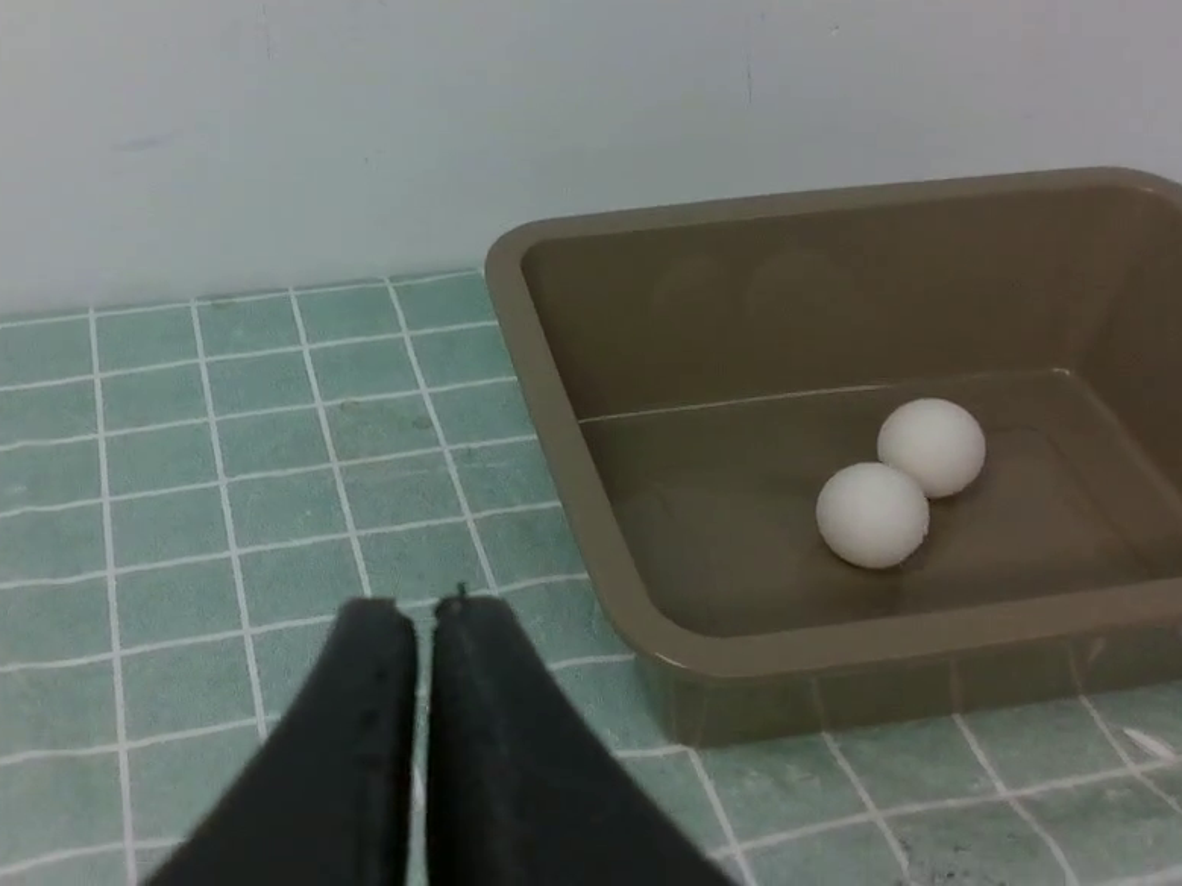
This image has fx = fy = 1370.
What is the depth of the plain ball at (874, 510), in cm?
51.4
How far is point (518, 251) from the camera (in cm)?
53.8
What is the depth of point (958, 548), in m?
0.54
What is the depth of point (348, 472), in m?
0.57
